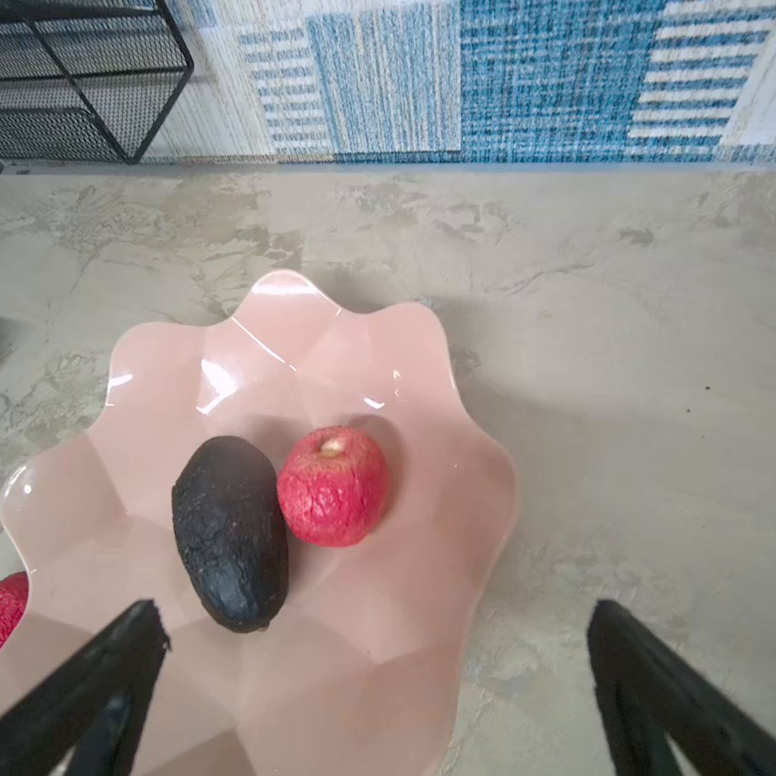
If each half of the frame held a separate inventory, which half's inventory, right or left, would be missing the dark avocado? Right
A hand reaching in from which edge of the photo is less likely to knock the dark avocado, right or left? Right
